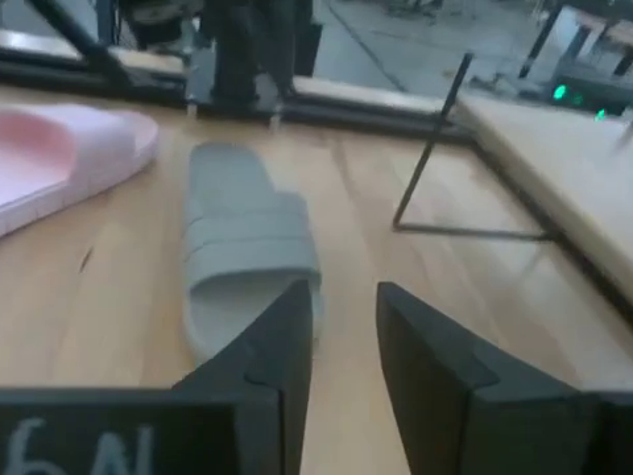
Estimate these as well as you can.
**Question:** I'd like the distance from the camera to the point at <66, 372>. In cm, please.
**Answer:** 25.1 cm.

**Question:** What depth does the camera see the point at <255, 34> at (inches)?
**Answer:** 10.6 in.

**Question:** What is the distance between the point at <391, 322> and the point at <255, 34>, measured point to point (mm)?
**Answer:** 237 mm.

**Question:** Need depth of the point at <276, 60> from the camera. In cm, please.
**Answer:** 27.1 cm.

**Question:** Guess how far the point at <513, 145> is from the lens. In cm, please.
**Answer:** 29.4 cm.

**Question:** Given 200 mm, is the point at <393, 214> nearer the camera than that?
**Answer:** Nope.

